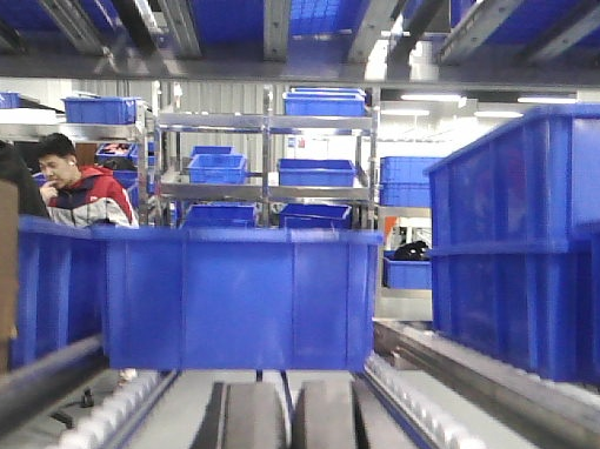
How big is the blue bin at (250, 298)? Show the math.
Physical size: about 33.1 cm
Edge pixels: (107, 297), (374, 300)
Apparent size = sqrt((374 - 107)^2 + (300 - 297)^2) = 267 px
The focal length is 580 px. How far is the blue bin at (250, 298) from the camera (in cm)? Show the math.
Depth = focal length * physical size / apparent size = 580 * 33.1 / 267 = 71.9 cm
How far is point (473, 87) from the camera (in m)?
0.923
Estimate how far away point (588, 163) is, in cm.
66.4
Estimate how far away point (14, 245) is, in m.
0.569
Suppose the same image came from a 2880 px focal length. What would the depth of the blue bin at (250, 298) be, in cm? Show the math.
Depth = focal length * physical size / apparent size = 2880 * 33.1 / 267 = 357.0 cm
